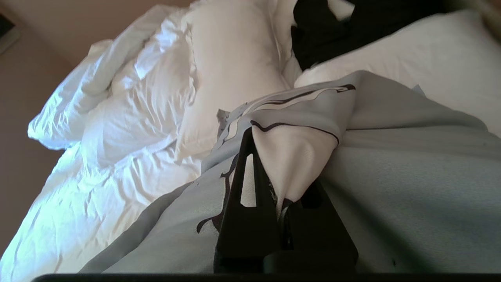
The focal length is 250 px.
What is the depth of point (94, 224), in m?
1.001
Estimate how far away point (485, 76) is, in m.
0.496
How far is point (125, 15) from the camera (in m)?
2.241
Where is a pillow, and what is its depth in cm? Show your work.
Pixel: (233, 44)
Endpoints: (197, 79), (286, 84)
Apparent size = √((286 - 197)² + (84 - 79)²) = 89 px
Real size ≈ 31.3 cm
Depth = focal length · real size / apparent size = 250 · 31.3 / 89 = 87.9 cm
